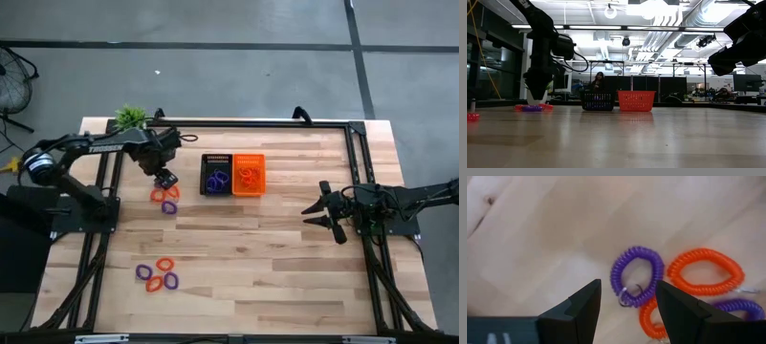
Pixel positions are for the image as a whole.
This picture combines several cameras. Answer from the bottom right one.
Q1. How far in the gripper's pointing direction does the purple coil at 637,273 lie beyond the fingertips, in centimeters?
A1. About 3.3 centimeters

